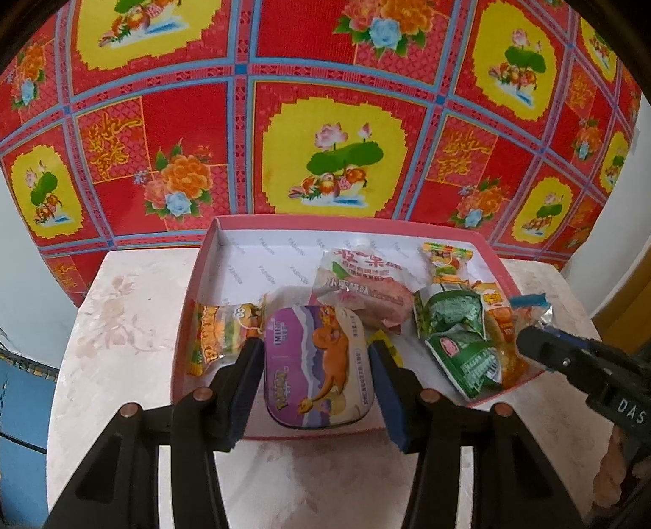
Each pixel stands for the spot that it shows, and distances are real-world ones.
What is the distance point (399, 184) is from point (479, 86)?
121 millimetres

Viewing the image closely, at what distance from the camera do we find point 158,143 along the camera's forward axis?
149mm

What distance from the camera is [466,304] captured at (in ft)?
0.549

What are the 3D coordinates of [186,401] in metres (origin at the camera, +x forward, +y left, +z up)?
(0.066, 0.044, -0.044)

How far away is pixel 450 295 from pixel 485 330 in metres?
0.049

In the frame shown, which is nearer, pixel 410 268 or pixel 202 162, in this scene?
pixel 202 162

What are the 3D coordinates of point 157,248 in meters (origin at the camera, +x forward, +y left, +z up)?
(0.217, 0.165, 0.018)

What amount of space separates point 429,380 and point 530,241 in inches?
11.32

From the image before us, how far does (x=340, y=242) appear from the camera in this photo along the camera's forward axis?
242mm

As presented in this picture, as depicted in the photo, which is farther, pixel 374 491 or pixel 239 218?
pixel 239 218

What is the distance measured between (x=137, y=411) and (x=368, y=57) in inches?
8.81

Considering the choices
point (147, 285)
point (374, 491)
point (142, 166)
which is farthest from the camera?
point (147, 285)

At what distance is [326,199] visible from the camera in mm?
217

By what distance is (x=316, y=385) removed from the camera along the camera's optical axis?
99 millimetres

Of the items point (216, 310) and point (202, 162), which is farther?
point (202, 162)

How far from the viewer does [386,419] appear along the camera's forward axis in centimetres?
8.2

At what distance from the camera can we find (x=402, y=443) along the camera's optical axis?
0.208ft

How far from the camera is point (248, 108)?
0.150 metres

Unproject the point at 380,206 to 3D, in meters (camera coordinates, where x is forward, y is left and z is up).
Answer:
(0.230, -0.051, 0.054)

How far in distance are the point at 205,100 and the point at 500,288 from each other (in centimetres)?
30.7

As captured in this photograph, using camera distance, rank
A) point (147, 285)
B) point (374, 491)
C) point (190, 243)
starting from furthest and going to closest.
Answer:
point (190, 243) → point (147, 285) → point (374, 491)

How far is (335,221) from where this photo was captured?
0.232m

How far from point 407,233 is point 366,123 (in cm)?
12.0
